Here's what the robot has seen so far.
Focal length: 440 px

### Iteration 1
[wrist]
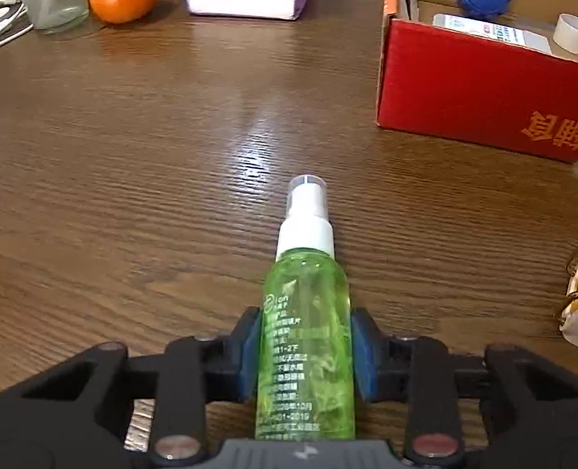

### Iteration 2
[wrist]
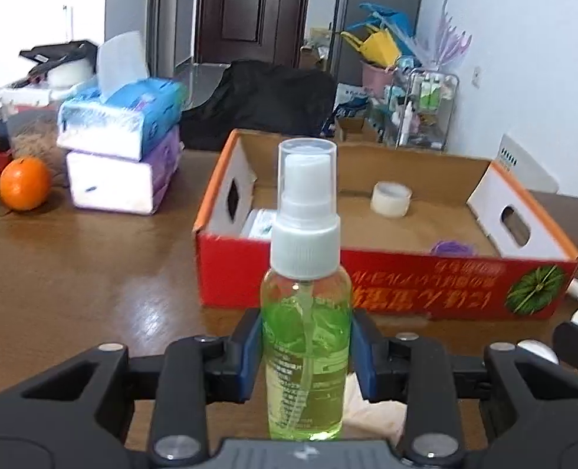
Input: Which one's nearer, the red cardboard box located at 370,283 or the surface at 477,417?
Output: surface at 477,417
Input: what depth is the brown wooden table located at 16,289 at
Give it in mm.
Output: 336
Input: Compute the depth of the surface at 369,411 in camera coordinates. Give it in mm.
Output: 241
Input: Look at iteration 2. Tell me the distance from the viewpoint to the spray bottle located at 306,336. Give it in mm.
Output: 131
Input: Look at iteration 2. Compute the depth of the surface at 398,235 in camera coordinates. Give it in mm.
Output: 474
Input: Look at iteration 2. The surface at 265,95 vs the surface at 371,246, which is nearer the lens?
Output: surface at 371,246
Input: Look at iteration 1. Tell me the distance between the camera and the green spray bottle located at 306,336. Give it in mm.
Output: 128
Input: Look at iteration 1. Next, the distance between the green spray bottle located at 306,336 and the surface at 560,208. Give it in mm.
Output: 172
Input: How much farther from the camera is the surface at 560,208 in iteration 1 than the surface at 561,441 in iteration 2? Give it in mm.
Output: 156
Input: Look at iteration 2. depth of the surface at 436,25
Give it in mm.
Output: 2262
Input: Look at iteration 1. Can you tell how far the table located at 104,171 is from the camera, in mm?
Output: 231
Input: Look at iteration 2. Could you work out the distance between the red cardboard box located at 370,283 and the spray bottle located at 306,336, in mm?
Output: 212
